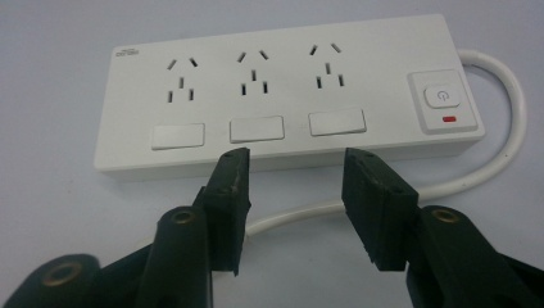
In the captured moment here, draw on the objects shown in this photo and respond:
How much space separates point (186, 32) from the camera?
8.38 inches

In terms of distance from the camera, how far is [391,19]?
6.75 inches

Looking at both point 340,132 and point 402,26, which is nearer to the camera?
point 340,132

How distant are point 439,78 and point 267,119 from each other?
98 mm

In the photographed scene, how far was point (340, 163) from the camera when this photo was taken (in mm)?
165

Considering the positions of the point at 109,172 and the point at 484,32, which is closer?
the point at 109,172

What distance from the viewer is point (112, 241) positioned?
162 millimetres

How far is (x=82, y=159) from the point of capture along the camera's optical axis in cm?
18.2

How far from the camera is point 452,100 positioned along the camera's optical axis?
0.147 meters

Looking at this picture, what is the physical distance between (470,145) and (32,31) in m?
0.327

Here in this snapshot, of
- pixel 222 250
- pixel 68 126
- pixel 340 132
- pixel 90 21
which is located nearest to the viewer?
pixel 222 250

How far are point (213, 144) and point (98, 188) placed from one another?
8.5cm

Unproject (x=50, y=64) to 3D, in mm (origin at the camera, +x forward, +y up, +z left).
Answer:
(212, 69, 169)

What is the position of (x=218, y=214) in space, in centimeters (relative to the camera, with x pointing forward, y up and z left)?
(7.4, -1.6, 1.4)

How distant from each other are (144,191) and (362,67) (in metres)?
0.151

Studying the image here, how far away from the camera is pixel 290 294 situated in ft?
0.477

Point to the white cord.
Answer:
(517,119)

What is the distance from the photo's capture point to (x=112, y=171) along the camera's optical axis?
155mm
